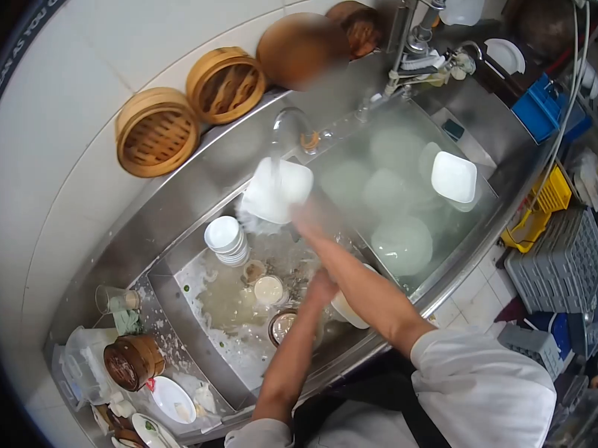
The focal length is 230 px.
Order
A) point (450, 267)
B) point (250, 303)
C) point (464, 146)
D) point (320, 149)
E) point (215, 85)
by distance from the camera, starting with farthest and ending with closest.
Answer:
point (464, 146), point (250, 303), point (320, 149), point (450, 267), point (215, 85)

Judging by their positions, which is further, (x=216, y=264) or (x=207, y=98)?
(x=216, y=264)

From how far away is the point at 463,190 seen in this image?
0.546 metres

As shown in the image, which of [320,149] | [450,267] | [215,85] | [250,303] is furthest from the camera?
[250,303]

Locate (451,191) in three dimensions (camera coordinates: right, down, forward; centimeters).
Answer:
(43.3, -9.1, 55.0)

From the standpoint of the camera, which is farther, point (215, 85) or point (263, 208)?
point (263, 208)

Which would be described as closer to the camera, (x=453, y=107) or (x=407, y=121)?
(x=407, y=121)

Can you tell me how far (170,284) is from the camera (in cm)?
74.8

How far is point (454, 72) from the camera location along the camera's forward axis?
615 millimetres

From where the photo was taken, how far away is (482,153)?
2.695 feet

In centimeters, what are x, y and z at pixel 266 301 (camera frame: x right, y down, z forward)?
(-10.5, 24.2, 69.5)

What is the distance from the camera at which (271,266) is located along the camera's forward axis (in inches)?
28.70

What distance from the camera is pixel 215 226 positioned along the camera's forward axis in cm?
65.4

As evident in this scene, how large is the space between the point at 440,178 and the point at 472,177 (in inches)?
4.74

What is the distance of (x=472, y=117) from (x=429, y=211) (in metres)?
0.666

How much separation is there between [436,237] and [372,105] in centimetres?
45.0

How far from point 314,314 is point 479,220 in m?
0.534

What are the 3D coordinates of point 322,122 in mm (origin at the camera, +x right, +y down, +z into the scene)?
(61, -286, 605)

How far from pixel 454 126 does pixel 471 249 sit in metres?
0.705

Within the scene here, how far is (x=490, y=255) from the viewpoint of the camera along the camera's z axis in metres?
1.182

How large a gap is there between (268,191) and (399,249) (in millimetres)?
370

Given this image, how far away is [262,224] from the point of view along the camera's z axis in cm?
50.4

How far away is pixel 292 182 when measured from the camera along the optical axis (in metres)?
0.516
